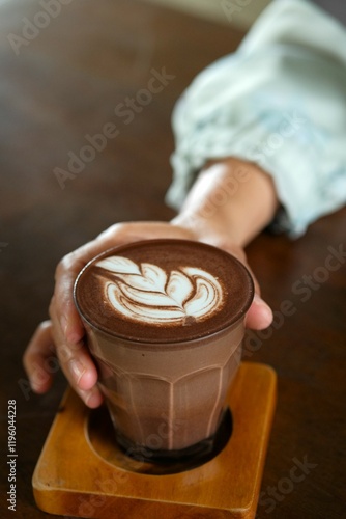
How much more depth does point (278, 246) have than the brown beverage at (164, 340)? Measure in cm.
Close to 25.4 cm.
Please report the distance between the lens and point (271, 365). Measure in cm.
About 69.9 cm.
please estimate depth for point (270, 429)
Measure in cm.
Around 65.5 cm.
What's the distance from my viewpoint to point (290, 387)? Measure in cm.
Looks like 68.3 cm.
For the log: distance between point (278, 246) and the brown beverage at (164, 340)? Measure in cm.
Somewhere around 27.0 cm.
